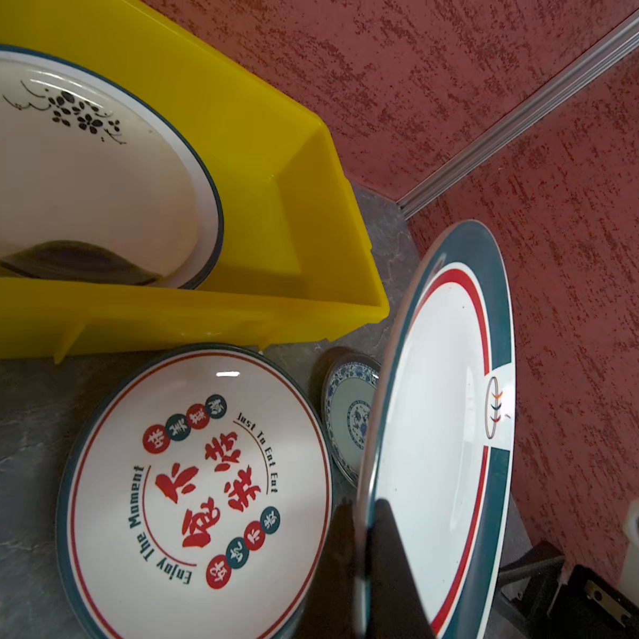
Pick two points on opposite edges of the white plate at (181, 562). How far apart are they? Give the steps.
Real size ≈ 19.5 cm
Edges: (60, 492), (330, 492)
Size in pixels = 330 − 60 = 270 px
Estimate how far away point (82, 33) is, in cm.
26.9
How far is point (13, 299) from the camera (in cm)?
14.9
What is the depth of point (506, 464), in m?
0.22
